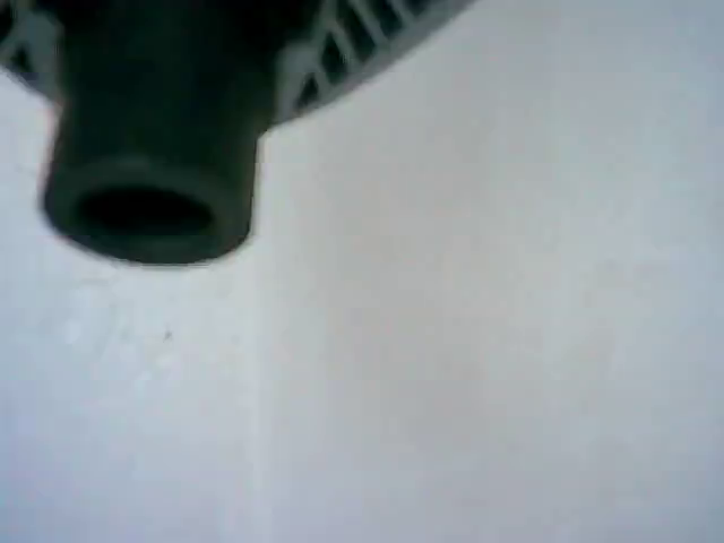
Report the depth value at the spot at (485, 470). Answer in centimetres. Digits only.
24.9
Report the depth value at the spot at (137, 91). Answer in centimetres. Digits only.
4.9
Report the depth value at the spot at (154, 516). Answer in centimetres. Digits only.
26.9
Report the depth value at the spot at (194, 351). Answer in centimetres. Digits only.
28.8
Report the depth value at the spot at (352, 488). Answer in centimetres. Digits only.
25.6
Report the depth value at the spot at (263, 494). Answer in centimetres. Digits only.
26.3
